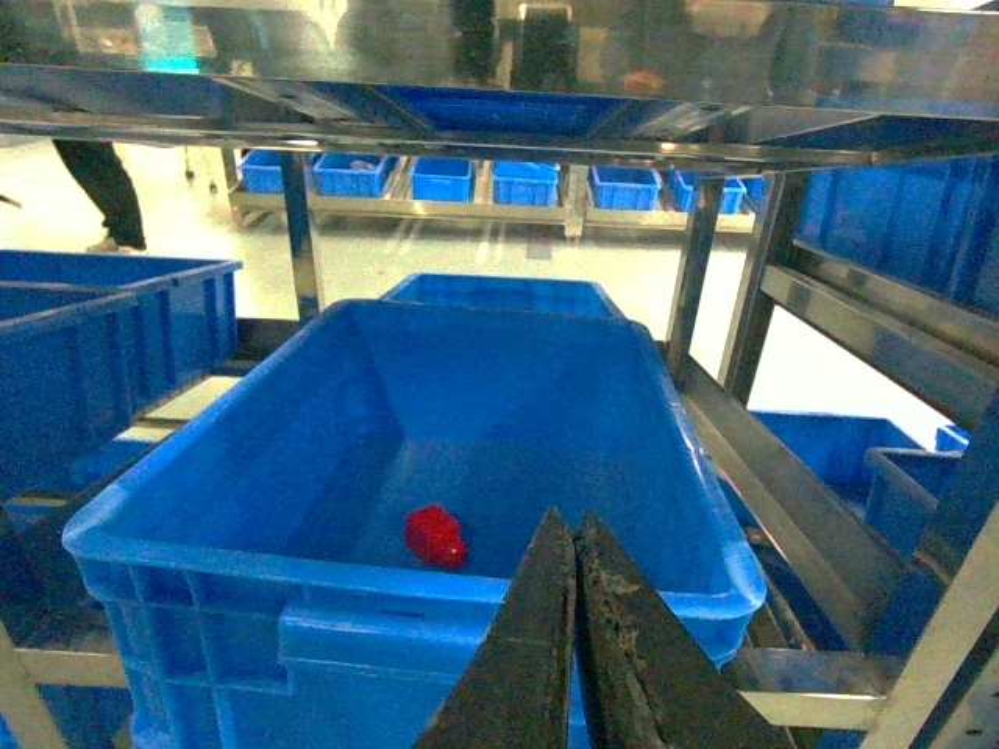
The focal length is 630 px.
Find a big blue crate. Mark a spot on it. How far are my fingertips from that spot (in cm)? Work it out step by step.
Where the fingertips would meet: at (562, 532), depth ≈ 10.1 cm
Big blue crate: at (278, 620), depth ≈ 27.2 cm
Forward = object depth − fingertip depth = 27.2 − 10.1 = 17.1 cm
Right of the fingertips ≈ -10.7 cm
Down from the fingertips ≈ 7.7 cm
Straight-line distance = √(forward² + right² + down²) = √(17.1² + (-10.7)² + 7.7²) = 21.6 cm
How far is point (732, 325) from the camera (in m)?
1.056
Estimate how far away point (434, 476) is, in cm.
65.7
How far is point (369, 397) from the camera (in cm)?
69.6
